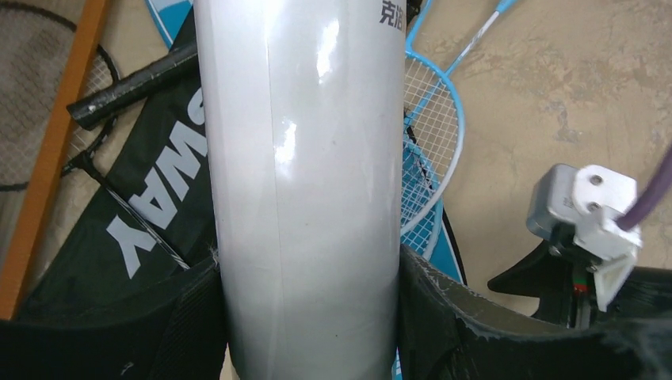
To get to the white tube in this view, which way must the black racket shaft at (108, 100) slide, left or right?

Right

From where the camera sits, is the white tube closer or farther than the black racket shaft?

Closer

